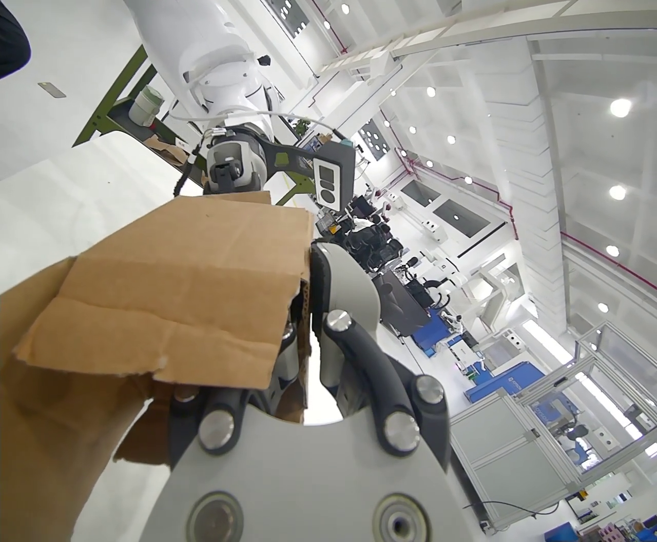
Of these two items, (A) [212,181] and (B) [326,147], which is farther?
(B) [326,147]

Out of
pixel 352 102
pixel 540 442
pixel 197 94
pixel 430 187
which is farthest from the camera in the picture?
pixel 430 187

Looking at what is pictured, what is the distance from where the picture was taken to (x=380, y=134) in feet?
21.451

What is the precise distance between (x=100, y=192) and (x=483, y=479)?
11.159 feet

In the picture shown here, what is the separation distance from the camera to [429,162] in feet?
22.388

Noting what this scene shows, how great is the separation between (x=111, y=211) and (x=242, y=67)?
25.9 cm

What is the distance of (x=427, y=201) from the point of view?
698.6cm

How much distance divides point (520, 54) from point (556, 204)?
102.20 inches

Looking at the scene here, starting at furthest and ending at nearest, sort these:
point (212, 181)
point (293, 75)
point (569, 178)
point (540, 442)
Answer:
point (293, 75) → point (569, 178) → point (540, 442) → point (212, 181)

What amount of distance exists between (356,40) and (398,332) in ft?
22.169

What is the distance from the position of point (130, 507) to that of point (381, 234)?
349.8cm

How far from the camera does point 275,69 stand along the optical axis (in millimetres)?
5800

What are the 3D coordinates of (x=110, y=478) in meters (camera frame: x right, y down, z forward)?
(-0.149, 0.156, 0.167)

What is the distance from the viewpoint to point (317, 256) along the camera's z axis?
10.5 centimetres

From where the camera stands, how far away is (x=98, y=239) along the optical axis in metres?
0.292

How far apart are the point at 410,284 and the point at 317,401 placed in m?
3.590

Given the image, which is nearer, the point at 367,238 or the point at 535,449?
the point at 535,449

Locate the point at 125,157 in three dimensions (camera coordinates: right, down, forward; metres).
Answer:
(-0.348, -0.193, 0.441)

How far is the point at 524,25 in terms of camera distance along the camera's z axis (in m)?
2.110

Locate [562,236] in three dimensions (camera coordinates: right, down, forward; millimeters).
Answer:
(4759, -511, 4485)

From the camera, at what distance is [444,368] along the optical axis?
235.56 inches

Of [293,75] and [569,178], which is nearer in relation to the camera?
[569,178]

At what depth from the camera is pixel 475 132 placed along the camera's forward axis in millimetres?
4801
